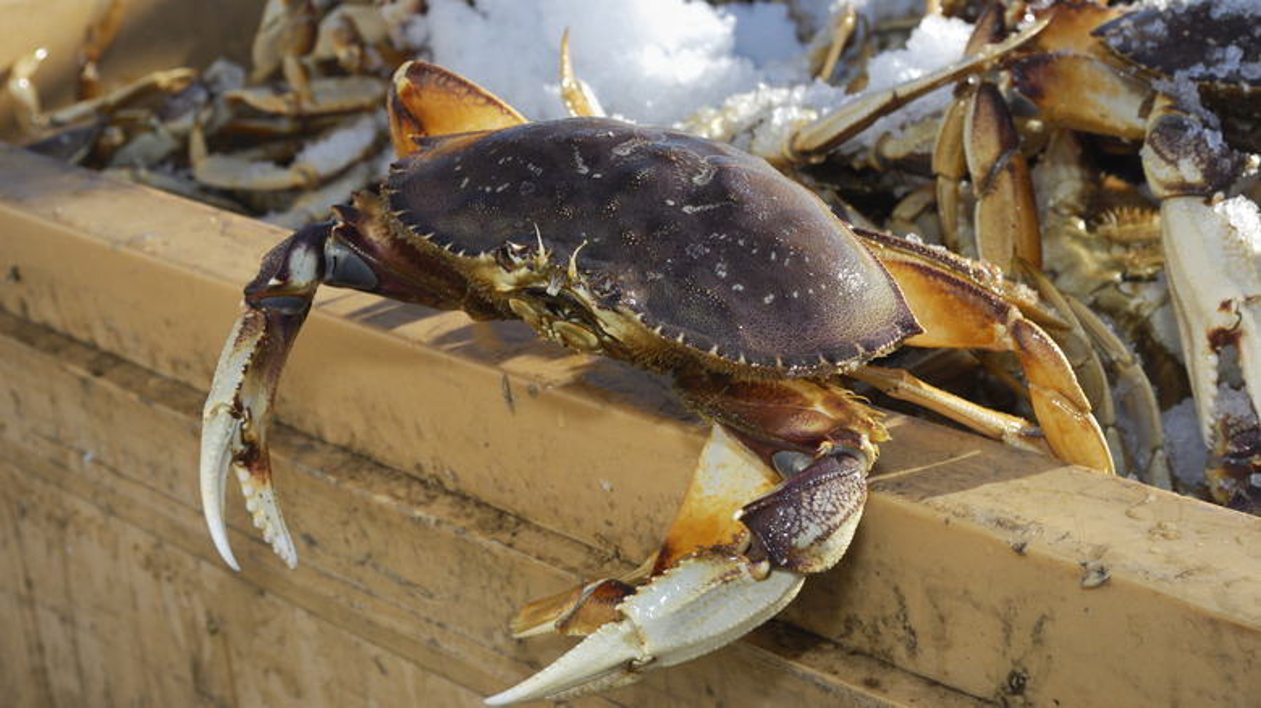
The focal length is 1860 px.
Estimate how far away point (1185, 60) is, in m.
0.660
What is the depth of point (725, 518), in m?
0.540
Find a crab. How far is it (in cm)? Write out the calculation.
Position in the image: (653, 307)
Edge pixels: (265, 256), (1106, 456)
Size in the image = sqrt((1106 - 265)^2 + (456 - 256)^2) = 864 px
Real size ≈ 26.0 cm
Depth = focal length * real size / size in the image = 1860 * 26.0 / 864 = 56.0 cm
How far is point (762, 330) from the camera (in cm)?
54.0
